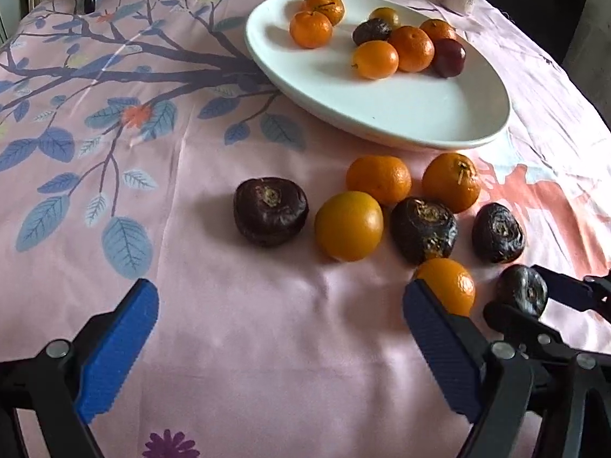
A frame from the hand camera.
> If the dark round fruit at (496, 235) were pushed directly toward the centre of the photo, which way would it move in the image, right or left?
Left
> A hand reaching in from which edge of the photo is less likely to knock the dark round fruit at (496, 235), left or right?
Left
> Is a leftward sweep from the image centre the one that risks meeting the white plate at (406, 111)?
No
